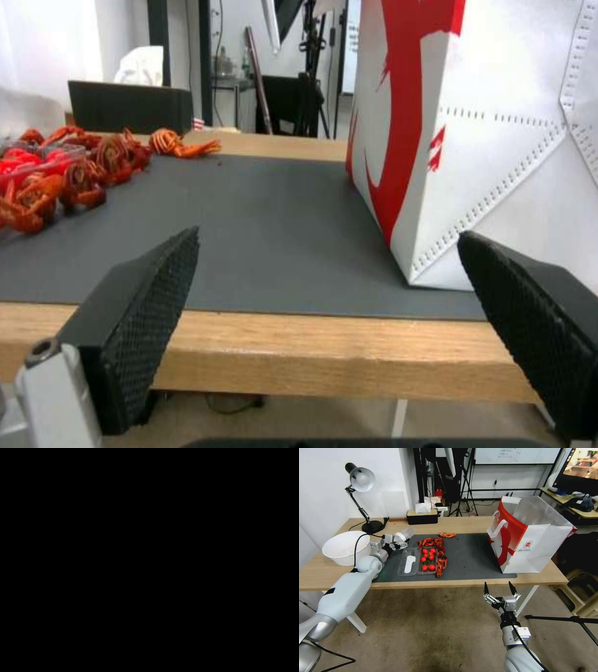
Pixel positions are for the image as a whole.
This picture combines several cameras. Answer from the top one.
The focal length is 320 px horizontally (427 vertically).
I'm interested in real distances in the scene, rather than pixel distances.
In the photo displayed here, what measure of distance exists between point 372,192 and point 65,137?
439 mm

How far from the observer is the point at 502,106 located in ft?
0.641

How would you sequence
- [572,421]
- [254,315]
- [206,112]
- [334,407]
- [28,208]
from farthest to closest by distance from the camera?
1. [206,112]
2. [334,407]
3. [28,208]
4. [254,315]
5. [572,421]

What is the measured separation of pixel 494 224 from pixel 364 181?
142 millimetres

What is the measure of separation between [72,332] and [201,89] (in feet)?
4.653

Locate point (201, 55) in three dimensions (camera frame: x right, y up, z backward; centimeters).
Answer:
(-40.2, 52.3, -129.6)

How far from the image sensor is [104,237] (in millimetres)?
273

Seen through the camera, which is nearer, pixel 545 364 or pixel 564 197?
pixel 545 364

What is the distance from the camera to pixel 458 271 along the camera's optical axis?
8.67 inches

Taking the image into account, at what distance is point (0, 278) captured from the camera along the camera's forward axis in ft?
0.709

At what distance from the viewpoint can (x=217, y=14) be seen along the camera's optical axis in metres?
2.588

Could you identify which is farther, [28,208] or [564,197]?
[28,208]

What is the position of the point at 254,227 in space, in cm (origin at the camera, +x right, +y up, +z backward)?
(-4.2, -0.3, -30.7)

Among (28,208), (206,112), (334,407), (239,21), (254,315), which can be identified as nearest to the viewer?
(254,315)

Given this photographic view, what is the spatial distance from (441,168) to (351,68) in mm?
2502

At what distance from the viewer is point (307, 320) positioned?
0.628 ft

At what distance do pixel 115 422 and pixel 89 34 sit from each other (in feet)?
2.865

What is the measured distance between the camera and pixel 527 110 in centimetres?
19.7

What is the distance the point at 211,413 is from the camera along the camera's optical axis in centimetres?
112.9

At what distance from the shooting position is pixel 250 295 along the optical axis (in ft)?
0.697

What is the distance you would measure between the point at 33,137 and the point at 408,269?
18.86 inches

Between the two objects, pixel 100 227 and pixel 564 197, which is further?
pixel 100 227

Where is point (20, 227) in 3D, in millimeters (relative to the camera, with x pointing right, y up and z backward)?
(-227, -3, -256)
